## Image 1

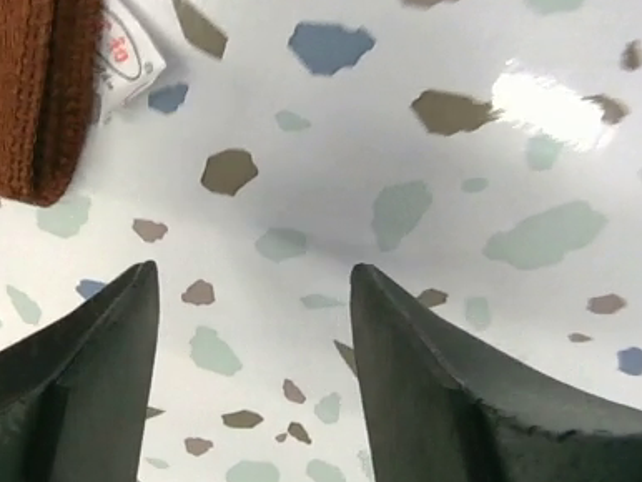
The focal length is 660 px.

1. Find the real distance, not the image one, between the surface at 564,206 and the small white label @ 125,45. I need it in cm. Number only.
11.2
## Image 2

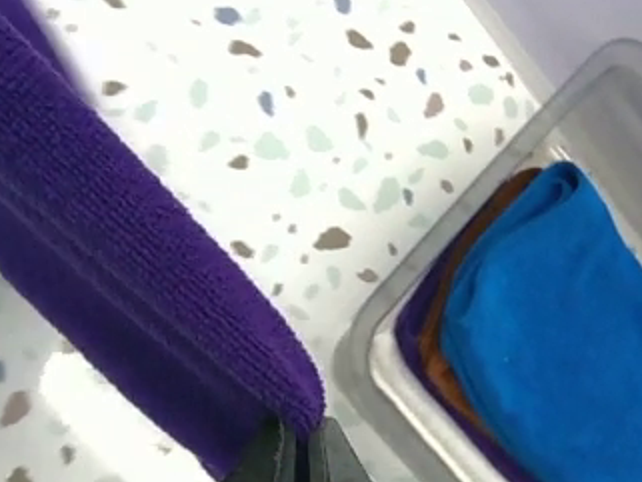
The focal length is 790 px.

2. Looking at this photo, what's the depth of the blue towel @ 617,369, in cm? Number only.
48.4
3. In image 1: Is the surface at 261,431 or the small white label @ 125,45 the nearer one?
small white label @ 125,45
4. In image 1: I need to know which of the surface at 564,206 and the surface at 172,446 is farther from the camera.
surface at 172,446
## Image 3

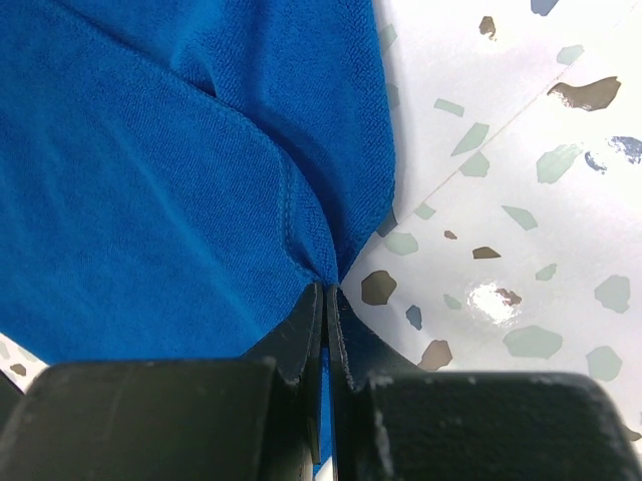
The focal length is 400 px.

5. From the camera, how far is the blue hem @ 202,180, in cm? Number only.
17.1
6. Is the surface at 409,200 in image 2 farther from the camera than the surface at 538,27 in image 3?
Yes.
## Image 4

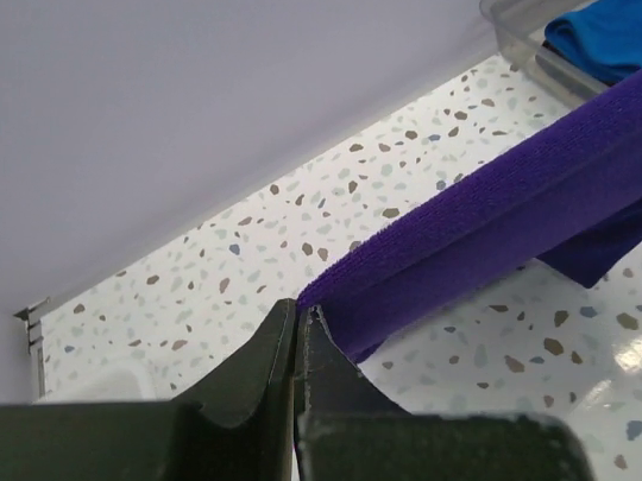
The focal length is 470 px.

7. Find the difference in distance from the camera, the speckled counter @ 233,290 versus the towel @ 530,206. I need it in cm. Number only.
43.1
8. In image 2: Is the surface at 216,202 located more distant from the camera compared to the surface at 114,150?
Yes.
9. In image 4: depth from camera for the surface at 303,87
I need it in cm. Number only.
61.5
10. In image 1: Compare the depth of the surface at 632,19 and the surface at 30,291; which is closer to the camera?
surface at 632,19
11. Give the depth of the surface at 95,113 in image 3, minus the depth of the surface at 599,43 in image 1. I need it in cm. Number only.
4.2
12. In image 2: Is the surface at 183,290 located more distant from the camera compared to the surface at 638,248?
No.
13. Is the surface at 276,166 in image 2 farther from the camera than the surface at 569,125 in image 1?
Yes.
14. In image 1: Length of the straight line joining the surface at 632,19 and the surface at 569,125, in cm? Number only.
2.5
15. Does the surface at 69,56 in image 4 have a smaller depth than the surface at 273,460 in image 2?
No.
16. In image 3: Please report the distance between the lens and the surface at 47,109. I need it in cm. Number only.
19.3
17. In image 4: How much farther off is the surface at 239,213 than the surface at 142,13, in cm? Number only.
17.3
